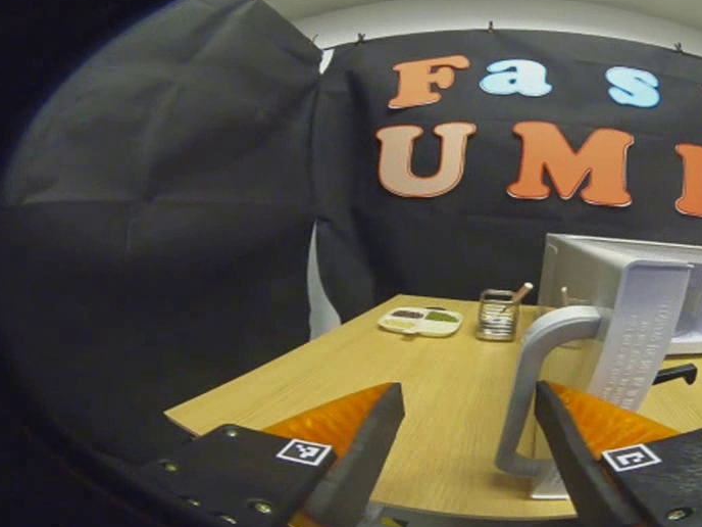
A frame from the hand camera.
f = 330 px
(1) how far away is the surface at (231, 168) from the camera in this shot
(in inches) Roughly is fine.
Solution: approximately 36in
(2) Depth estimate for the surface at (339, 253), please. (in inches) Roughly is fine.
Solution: approximately 48in
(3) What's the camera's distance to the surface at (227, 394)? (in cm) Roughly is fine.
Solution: approximately 39cm
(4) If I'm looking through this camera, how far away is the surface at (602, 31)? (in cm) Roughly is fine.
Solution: approximately 58cm
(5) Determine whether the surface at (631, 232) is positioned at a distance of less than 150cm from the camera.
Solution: yes
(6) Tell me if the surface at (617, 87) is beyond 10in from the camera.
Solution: yes
